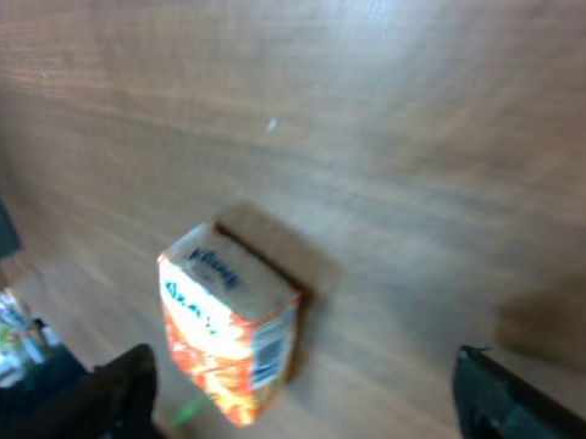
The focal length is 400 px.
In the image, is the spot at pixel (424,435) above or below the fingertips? In the image, the spot at pixel (424,435) is below the fingertips.
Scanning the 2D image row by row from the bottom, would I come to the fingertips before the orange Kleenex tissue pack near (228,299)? Yes.
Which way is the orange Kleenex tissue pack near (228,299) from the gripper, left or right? My answer: left.
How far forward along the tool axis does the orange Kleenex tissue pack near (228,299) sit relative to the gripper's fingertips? Approx. 35 mm.
